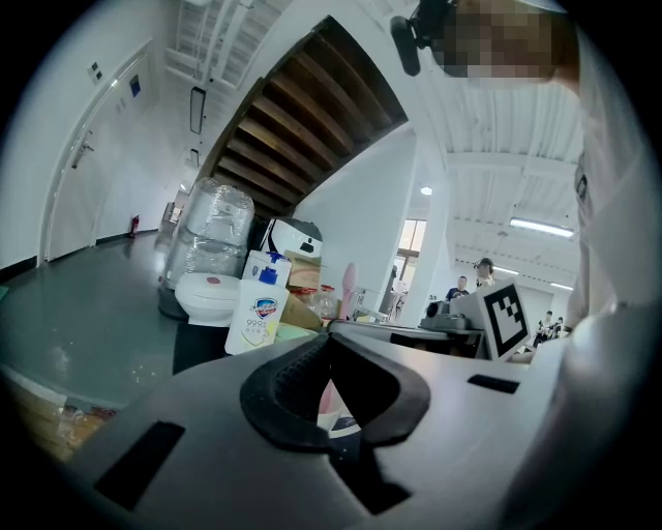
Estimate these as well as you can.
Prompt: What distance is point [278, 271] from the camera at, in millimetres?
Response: 984 mm

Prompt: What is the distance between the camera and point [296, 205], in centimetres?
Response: 220.7 cm

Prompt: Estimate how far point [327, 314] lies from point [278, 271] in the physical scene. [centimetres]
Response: 56.8 cm

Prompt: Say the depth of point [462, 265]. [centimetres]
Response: 518.6 cm

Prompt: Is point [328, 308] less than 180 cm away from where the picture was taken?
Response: yes

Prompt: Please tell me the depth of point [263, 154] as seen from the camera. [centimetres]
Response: 153.3 cm

